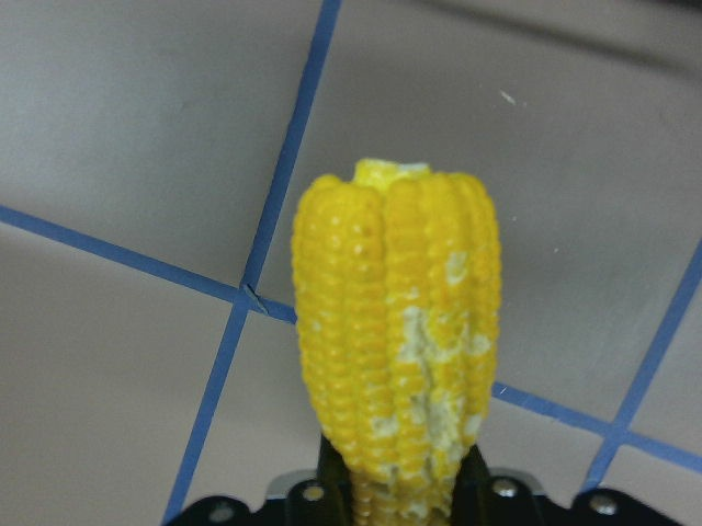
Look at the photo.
Query: Quick one: depth of pixel (11, 24) in centimeters?
Result: 28.0 cm.
Query: Quick one: depth of pixel (338, 351) in centimeters?
Result: 11.4 cm.
Query: Quick one: depth of pixel (60, 473) in centimeters?
Result: 32.6 cm.
Query: Quick one: depth of pixel (536, 48) in centimeters?
Result: 26.3 cm.
Query: Quick one: depth of pixel (326, 261) in centimeters?
Result: 11.0 cm.
Query: Quick one: depth of pixel (462, 207) in centimeters?
Result: 10.9 cm.
